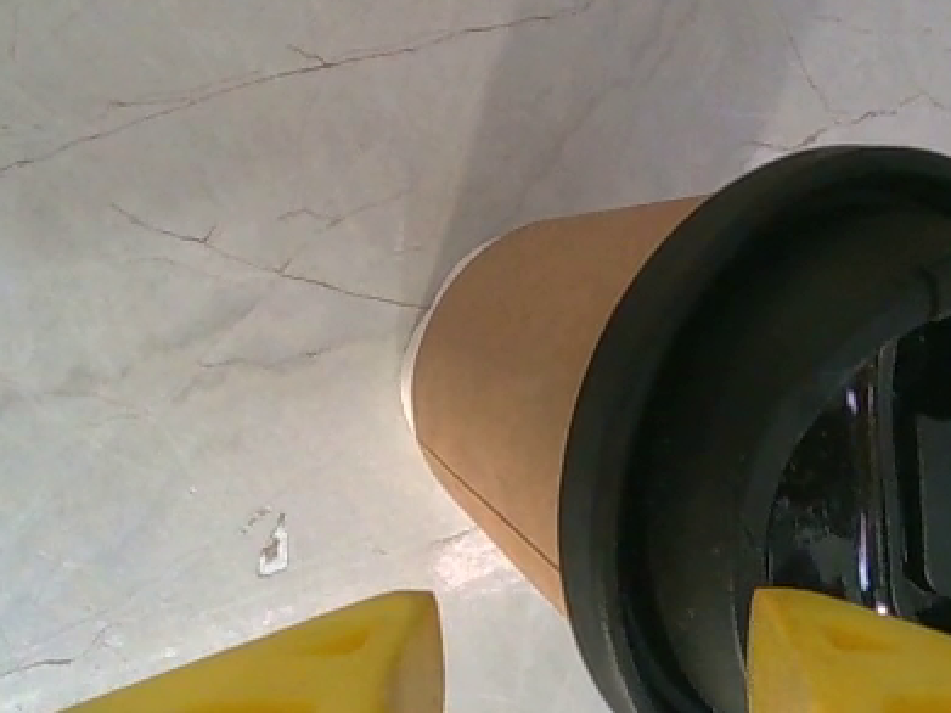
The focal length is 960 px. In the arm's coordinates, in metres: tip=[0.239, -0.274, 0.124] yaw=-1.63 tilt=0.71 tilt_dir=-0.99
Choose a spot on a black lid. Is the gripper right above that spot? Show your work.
Black lid: pixel (891, 453)
Where the gripper would land: (273, 449)
Gap right in the image ≈ 0.036 m
Gap up in the image ≈ 0.015 m
Image right, in the arm's axes = (cos(yaw), sin(yaw)) = (cos(-1.63), sin(-1.63)) = (-0.059, -0.998)
Image up, in the arm's axes = (-sin(yaw), cos(yaw)) = (0.998, -0.059)
Move = gap right × image right + gap up × image up = 0.036 × (-0.059, -0.998) + 0.015 × (0.998, -0.059) = (0.013, -0.037) m
Target = tip + move = (0.239, -0.274) + (0.013, -0.037) = (0.252, -0.311) m
Distance to move = √(0.013² + (-0.037)²) = 0.039 m
Lined up (within 0.02 m)? 0.039 ≥ 0.02, so no
